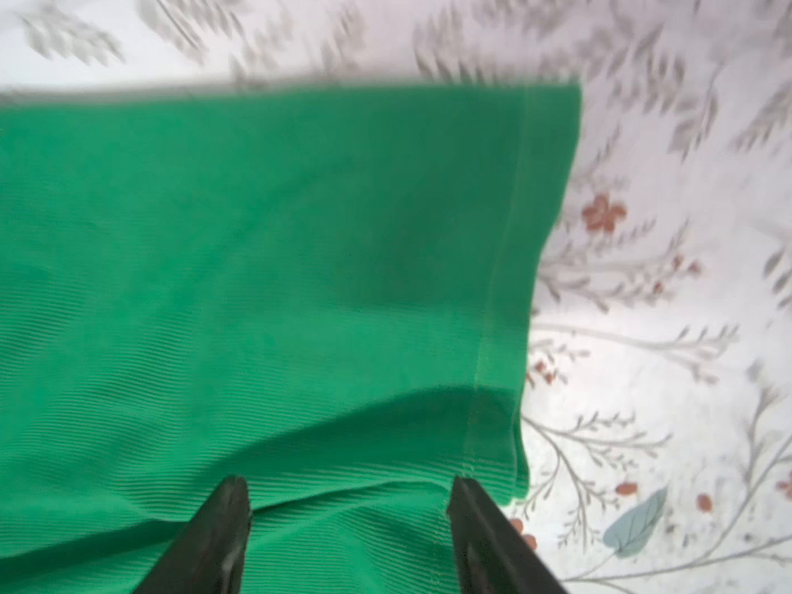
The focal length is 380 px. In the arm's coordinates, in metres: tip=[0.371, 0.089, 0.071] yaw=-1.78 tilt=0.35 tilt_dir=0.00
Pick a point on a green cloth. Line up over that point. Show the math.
Green cloth: pixel (134, 302)
Spot straight below the gripper: (356, 404)
Offset right in the picture ≈ -0.084 m
Offset up in the picture ≈ 0.038 m
Picture right, in the arm's axes = (cos(yaw), sin(yaw)) = (cos(-1.78), sin(-1.78)) = (-0.208, -0.978)
Picture up, in the arm's axes = (-sin(yaw), cos(yaw)) = (0.978, -0.208)
Move = offset right * picture right + offset up * picture up = -0.084 * (-0.208, -0.978) + 0.038 * (0.978, -0.208) = (0.055, 0.074) m
New position = tip + move = (0.371, 0.089) + (0.055, 0.074) = (0.426, 0.163) m
Length of the move = sqrt(0.055^2 + 0.074^2) = 0.092 m
Already lined up (within 0.02 m)? 0.092 >= 0.02, so no
